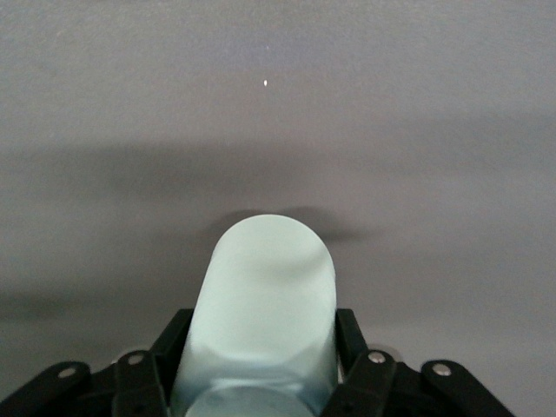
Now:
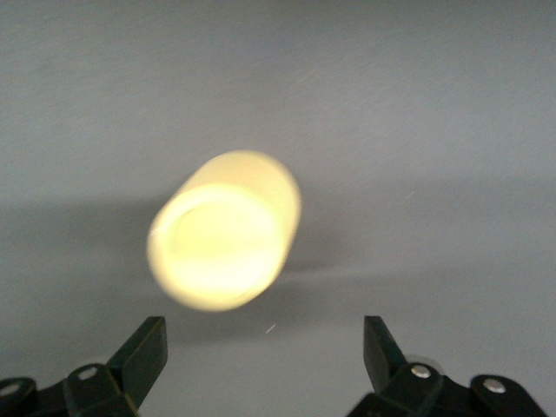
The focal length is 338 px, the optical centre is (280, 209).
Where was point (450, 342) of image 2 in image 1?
[543, 110]
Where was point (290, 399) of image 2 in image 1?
[304, 191]
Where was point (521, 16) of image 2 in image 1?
out of view
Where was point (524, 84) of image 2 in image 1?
out of view
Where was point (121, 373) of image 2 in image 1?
on the gripper
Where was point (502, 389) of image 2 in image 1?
on the gripper
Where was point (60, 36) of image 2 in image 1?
out of view
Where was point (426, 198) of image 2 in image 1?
out of view
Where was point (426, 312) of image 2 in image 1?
[514, 55]
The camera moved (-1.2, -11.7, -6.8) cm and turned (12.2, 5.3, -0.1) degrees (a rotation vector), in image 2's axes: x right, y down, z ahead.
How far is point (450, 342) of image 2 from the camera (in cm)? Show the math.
Same point in image 1: (543, 110)
Lens distortion: small
Corrected for the turn = (543, 110) rotated by (-12.2, -5.3, 0.1) degrees = (488, 189)
Parallax in y = 189 - 342 = -153 px
Pixels from centre = 189 - 209 = -20 px
Depth = (focal length * move down - pixels from centre * move ahead) / parallax = (338 * (-11.7) - (-20) * (-6.8)) / (-153) = (-3954.6 - 136) / (-153) = -4090.6 / (-153) = 26.7 cm
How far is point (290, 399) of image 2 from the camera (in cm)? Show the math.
Same point in image 1: (304, 191)
Lens distortion: small
Corrected for the turn = (304, 191) rotated by (-12.2, -5.3, 0.1) degrees = (273, 263)
Parallax in y = 263 - 399 = -136 px
Pixels from centre = 263 - 209 = 54 px
Depth = (focal length * move down - pixels from centre * move ahead) / parallax = (338 * (-11.7) - 54 * (-6.8)) / (-136) = (-3954.6 - (-367.2)) / (-136) = -3587.4 / (-136) = 26.4 cm
